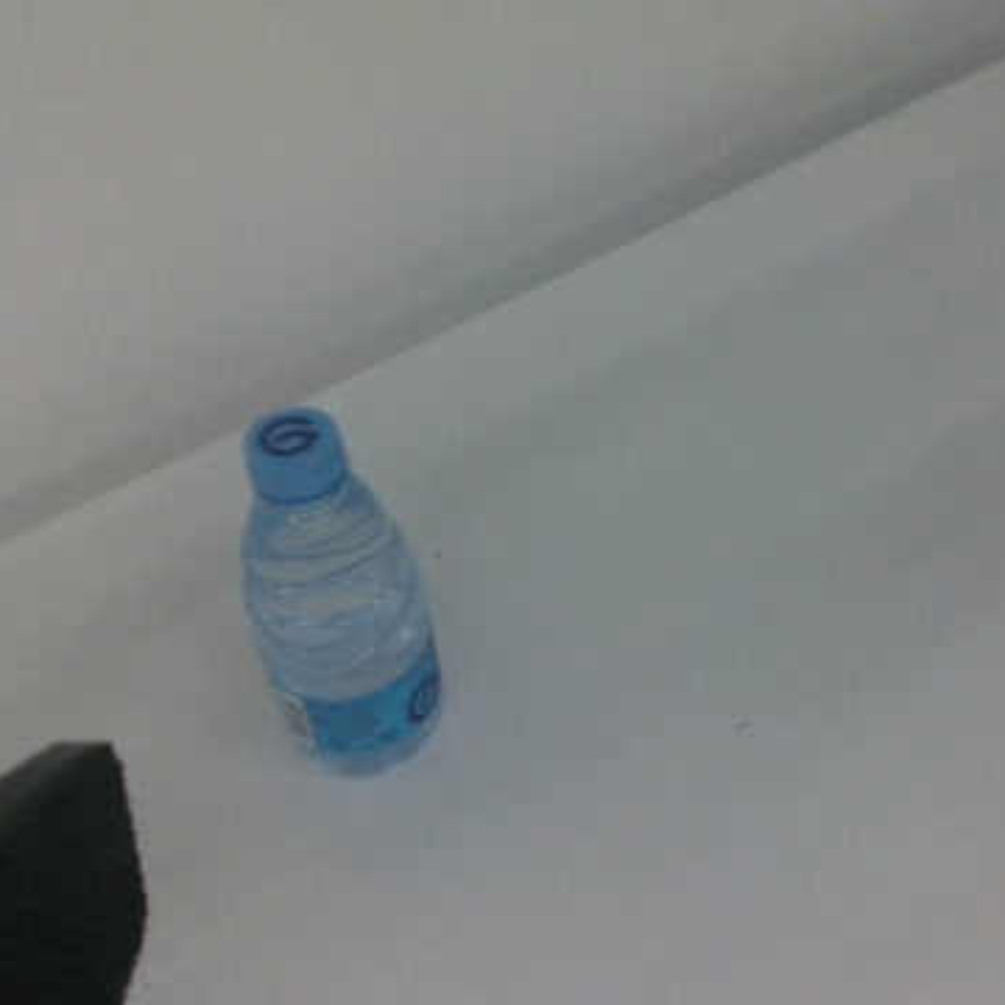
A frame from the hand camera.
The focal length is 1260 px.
Prompt: If only a small saucer is free to put one down on, which would fit on it less easily, the blue cap located at (291, 436) or the bottle located at (336, 598)?
Response: The bottle.

Prompt: Is it a mistake to try to cover the bottle located at (336, 598) with a cloth cut exactly to the outline of the blue cap located at (291, 436)?
Response: Yes.

Prompt: If this photo were flipped upside down, would the blue cap located at (291, 436) appear above the bottle located at (336, 598)?
Response: No.

